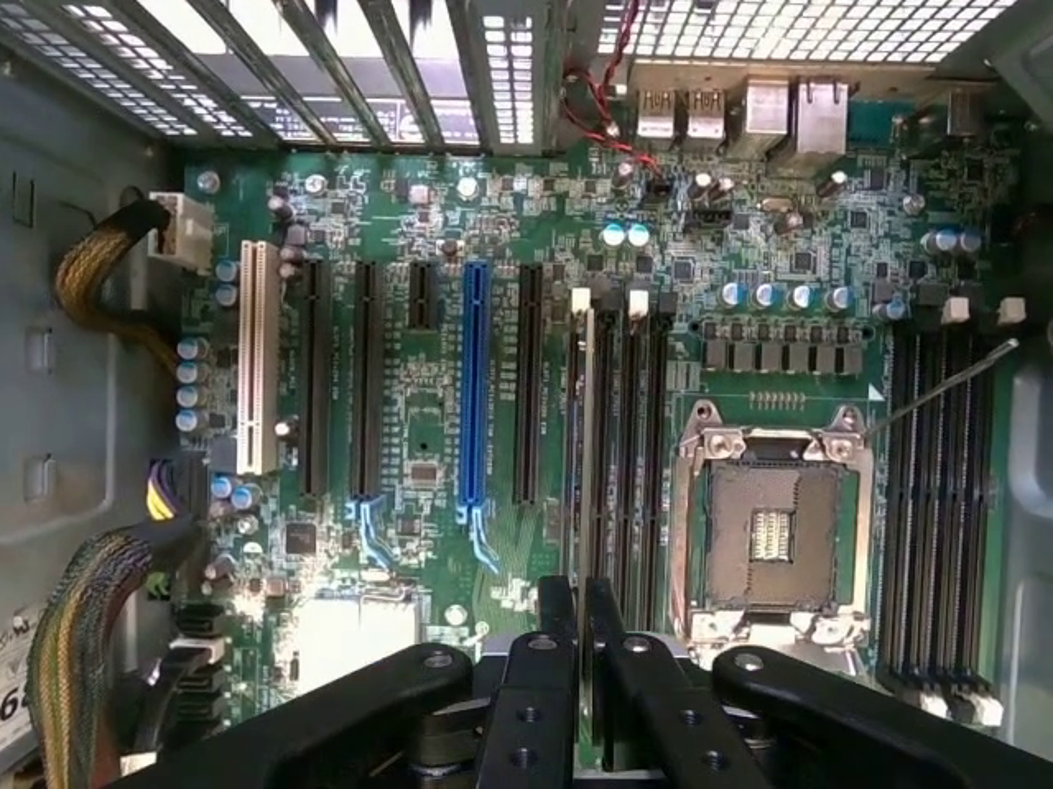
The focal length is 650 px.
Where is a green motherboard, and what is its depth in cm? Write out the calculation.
Pixel: (364, 558)
Opposite edges: (185, 438), (896, 388)
Size in pixels = √((896 − 185)² + (438 − 388)²) = 713 px
Physical size ≈ 27.5 cm
Distance = focal length × physical size ÷ size in pixels = 650 × 27.5 ÷ 713 = 25.1 cm
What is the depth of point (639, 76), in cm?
21.8
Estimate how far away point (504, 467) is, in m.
0.250
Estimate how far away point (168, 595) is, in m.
0.228
